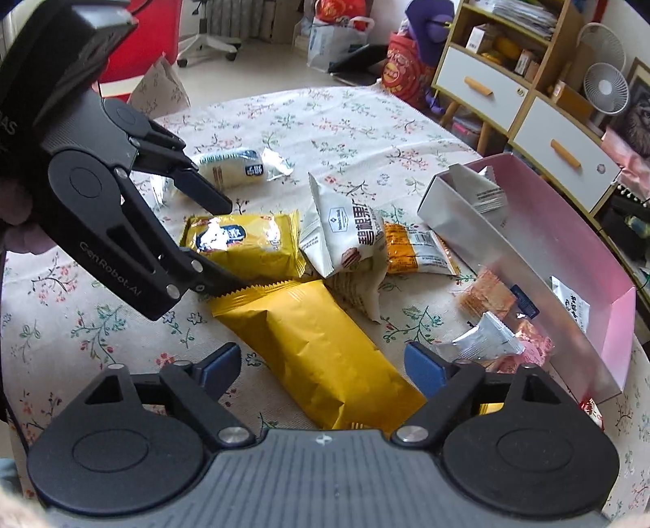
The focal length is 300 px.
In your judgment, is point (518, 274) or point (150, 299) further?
point (518, 274)

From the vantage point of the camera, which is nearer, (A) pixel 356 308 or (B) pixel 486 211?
(A) pixel 356 308

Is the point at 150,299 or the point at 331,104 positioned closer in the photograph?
the point at 150,299

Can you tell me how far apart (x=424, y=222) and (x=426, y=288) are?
7.7 cm

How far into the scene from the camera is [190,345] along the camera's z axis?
0.167 metres

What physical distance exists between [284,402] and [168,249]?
3.95 inches

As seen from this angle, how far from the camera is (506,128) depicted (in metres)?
0.819

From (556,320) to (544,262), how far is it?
120 millimetres

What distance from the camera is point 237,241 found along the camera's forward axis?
0.189 m

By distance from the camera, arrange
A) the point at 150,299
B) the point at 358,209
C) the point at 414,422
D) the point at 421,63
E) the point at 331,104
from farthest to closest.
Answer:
the point at 421,63 → the point at 331,104 → the point at 358,209 → the point at 150,299 → the point at 414,422

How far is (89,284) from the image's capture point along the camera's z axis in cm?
17.5

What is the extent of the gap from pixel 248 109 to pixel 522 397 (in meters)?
0.417

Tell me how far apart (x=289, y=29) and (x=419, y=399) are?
2.379 metres

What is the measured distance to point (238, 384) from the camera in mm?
159

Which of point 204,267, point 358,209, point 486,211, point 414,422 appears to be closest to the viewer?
point 414,422

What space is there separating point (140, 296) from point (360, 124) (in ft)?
1.180

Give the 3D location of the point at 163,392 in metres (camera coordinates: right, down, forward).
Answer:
(-0.047, 0.034, 0.076)

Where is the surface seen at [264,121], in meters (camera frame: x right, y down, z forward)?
(-0.073, -0.193, 0.338)

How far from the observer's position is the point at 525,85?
0.672 m

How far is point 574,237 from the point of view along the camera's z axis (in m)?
0.283

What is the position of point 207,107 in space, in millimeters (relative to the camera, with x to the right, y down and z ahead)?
(-159, -235, 351)

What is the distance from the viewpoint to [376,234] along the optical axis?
0.177m

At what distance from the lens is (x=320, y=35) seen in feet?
4.044
